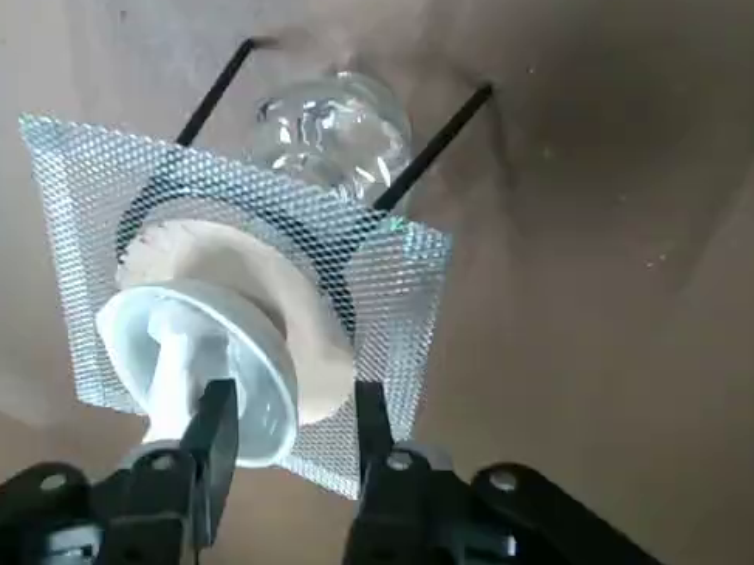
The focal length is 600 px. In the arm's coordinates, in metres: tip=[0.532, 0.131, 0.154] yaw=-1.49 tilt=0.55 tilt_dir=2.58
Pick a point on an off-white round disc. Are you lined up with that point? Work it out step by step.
Off-white round disc: at (315, 345)
Where the gripper would land: (297, 409)
Error right in the image ~ 0.000 m
Error up in the image ~ 0.009 m
Image right, in the arm's axes = (cos(yaw), sin(yaw)) = (cos(-1.49), sin(-1.49)) = (0.081, -0.997)
Image up, in the arm's axes = (-sin(yaw), cos(yaw)) = (0.997, 0.081)
Move = error right * image right + error up * image up = 0.000 * (0.081, -0.997) + 0.009 * (0.997, 0.081) = (0.009, 0.001) m
New position = tip + move = (0.532, 0.131) + (0.009, 0.001) = (0.541, 0.132) m
Length of the move = sqrt(0.009**2 + 0.001**2) = 0.009 m
Lined up (within 0.02 m)? 0.009 < 0.02, so yes
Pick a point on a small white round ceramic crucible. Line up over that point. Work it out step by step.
Small white round ceramic crucible: at (250, 401)
Where the gripper would land: (297, 409)
Error right in the image ~ -0.012 m
Error up in the image ~ 0.000 m
Image right, in the arm's axes = (cos(yaw), sin(yaw)) = (cos(-1.49), sin(-1.49)) = (0.081, -0.997)
Image up, in the arm's axes = (-sin(yaw), cos(yaw)) = (0.997, 0.081)
Move = error right * image right + error up * image up = -0.012 * (0.081, -0.997) + 0.000 * (0.997, 0.081) = (-0.001, 0.012) m
New position = tip + move = (0.532, 0.131) + (-0.001, 0.012) = (0.531, 0.143) m
Length of the move = sqrt((-0.001)**2 + 0.012**2) = 0.012 m
Lined up to begin with (within 0.02 m)? 0.012 < 0.02, so yes
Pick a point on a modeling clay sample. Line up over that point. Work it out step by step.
Modeling clay sample: at (172, 386)
Where the gripper would land: (297, 409)
Error right in the image ~ -0.028 m
Error up in the image ~ 0.009 m
Image right, in the arm's axes = (cos(yaw), sin(yaw)) = (cos(-1.49), sin(-1.49)) = (0.081, -0.997)
Image up, in the arm's axes = (-sin(yaw), cos(yaw)) = (0.997, 0.081)
Move = error right * image right + error up * image up = -0.028 * (0.081, -0.997) + 0.009 * (0.997, 0.081) = (0.007, 0.029) m
New position = tip + move = (0.532, 0.131) + (0.007, 0.029) = (0.539, 0.160) m
Length of the move = sqrt(0.007**2 + 0.029**2) = 0.030 m
Lined up to begin with (within 0.02 m)? 0.030 >= 0.02, so no
